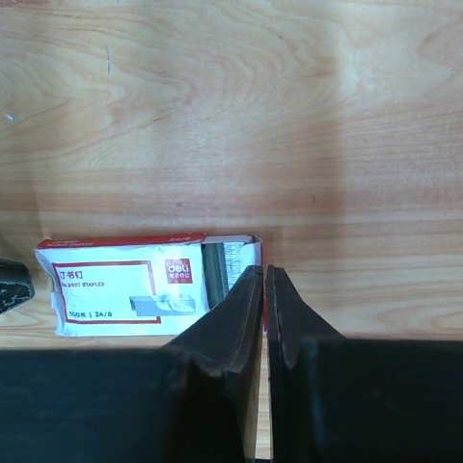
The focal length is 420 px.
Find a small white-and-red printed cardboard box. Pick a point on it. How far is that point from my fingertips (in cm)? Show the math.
Where the fingertips would meet: at (248, 279), depth ≈ 14.9 cm
Small white-and-red printed cardboard box: at (128, 280), depth ≈ 16.0 cm
Ahead = object depth - fingertip depth = 16.0 - 14.9 = 1.1 cm
Right of the fingertips ≈ -4.7 cm
Down from the fingertips ≈ 0.2 cm
Distance = sqrt(ahead^2 + right^2 + down^2) = sqrt(1.1^2 + (-4.7)^2 + 0.2^2) = 4.8 cm
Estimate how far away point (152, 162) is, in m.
0.156
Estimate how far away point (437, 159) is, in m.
0.144
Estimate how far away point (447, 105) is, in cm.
13.8
